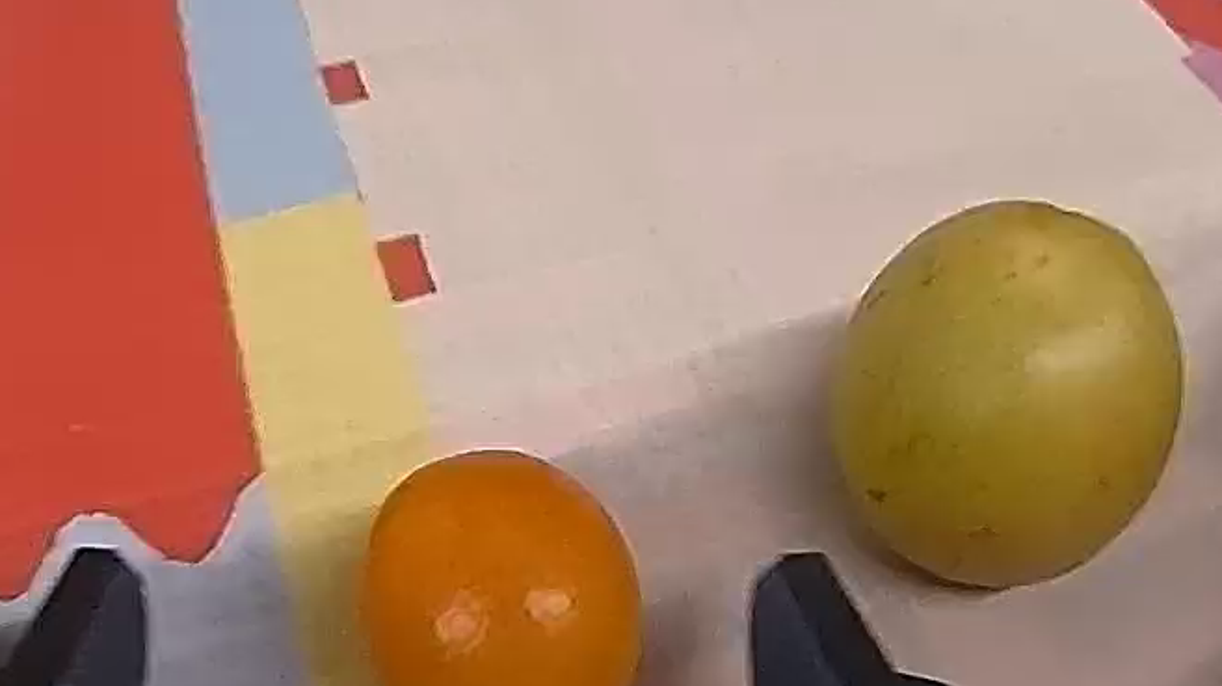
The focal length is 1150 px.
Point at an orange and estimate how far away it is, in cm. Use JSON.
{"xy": [501, 612], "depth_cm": 11.7}
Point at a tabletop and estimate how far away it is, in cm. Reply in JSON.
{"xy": [739, 56], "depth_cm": 21.9}
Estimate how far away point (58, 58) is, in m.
0.226
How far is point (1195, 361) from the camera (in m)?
0.166
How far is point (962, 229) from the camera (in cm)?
13.1
